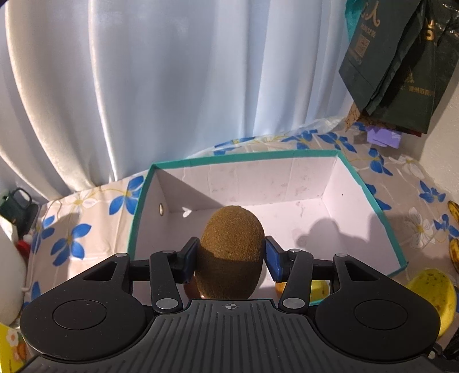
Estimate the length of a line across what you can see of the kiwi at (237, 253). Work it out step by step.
Physical span: about 3.9 cm
Opposite edges: (198, 249), (263, 256)
Span in pixels = sqrt((263 - 198)^2 + (256 - 249)^2) = 65 px
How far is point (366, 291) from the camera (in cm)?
6.0
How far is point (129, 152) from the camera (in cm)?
40.1
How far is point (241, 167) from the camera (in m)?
0.309
